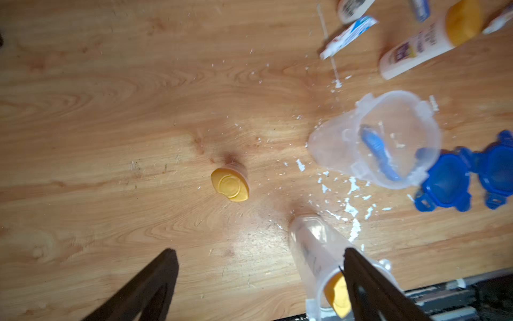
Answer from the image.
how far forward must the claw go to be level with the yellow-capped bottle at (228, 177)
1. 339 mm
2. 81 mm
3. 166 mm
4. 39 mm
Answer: 2
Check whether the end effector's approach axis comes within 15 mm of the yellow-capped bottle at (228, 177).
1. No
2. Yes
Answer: 1
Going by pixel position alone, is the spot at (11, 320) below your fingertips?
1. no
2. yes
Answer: 2
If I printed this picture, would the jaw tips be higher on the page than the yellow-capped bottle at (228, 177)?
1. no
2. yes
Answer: 1
